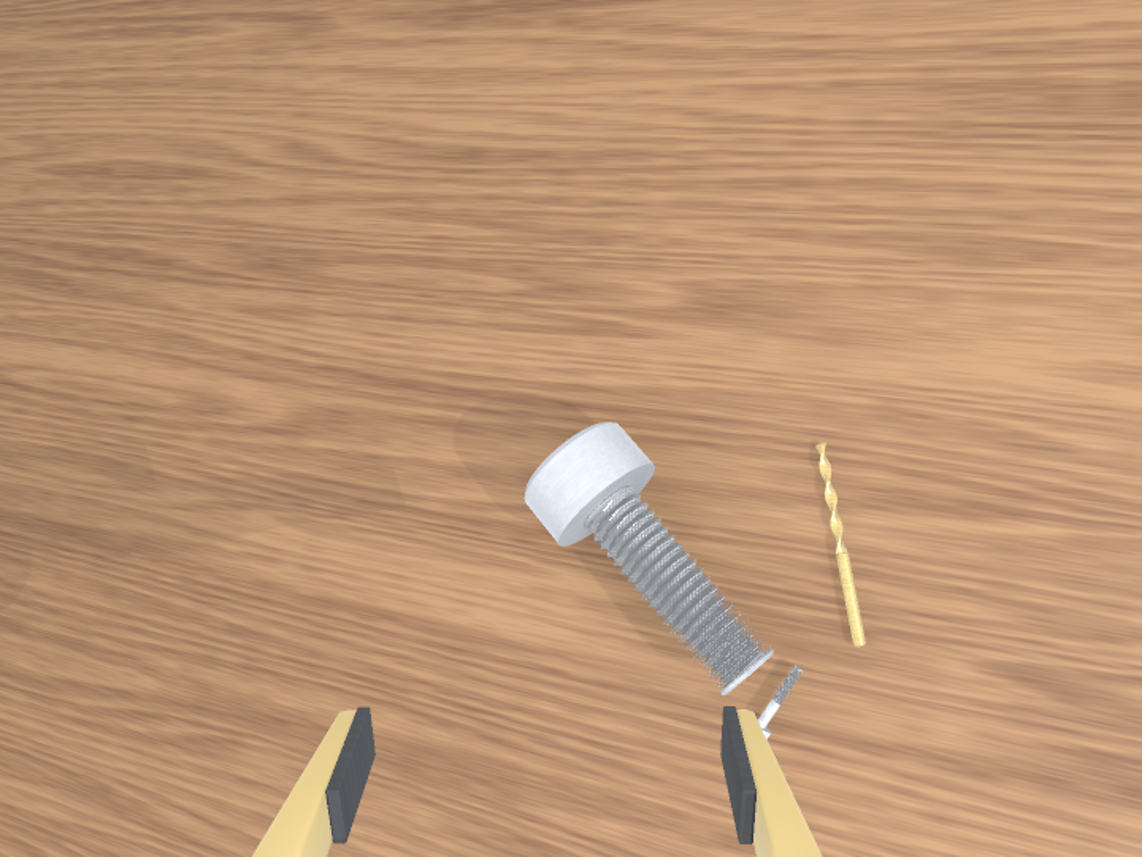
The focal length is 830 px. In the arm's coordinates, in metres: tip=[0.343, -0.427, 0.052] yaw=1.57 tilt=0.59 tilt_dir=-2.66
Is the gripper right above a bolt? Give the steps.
Bolt: at (777, 700)
Spot straight below the gripper: (673, 657)
Error right in the image ≈ 0.032 m
Error up in the image ≈ -0.011 m
Image right, in the arm's axes = (cos(yaw), sin(yaw)) = (cos(1.57), sin(1.57)) = (0.001, 1.000)
Image up, in the arm's axes = (-sin(yaw), cos(yaw)) = (-1.000, 0.001)
Move = error right × image right + error up × image up = 0.032 × (0.001, 1.000) + (-0.011) × (-1.000, 0.001) = (0.011, 0.032) m
New position = tip + move = (0.343, -0.427) + (0.011, 0.032) = (0.354, -0.395) m
Length of the move = √(0.011² + 0.032²) = 0.034 m
Lined up (within 0.02 m)? 0.034 ≥ 0.02, so no
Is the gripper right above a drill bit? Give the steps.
Drill bit: at (841, 554)
Spot straight below the gripper: (673, 657)
Error right in the image ≈ 0.052 m
Error up in the image ≈ 0.032 m
Image right, in the arm's axes = (cos(yaw), sin(yaw)) = (cos(1.57), sin(1.57)) = (0.001, 1.000)
Image up, in the arm's axes = (-sin(yaw), cos(yaw)) = (-1.000, 0.001)
Move = error right × image right + error up × image up = 0.052 × (0.001, 1.000) + 0.032 × (-1.000, 0.001) = (-0.032, 0.052) m
New position = tip + move = (0.343, -0.427) + (-0.032, 0.052) = (0.311, -0.375) m
Length of the move = √((-0.032)² + 0.052²) = 0.061 m
Lined up (within 0.02 m)? 0.061 ≥ 0.02, so no
